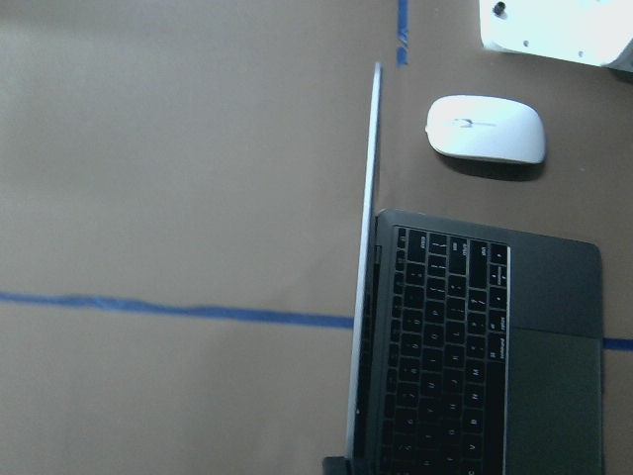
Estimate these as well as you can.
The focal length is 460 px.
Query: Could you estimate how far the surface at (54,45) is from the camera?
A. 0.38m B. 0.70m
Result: A
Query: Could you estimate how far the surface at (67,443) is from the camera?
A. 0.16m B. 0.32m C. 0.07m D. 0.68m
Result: B
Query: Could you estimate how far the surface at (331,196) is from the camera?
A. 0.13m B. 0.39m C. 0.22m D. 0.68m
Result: B
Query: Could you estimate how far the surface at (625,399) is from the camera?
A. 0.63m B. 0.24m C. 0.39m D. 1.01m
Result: C
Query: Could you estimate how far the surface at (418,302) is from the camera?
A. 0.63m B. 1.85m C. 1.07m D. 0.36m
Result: D
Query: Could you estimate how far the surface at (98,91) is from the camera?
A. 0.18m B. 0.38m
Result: B
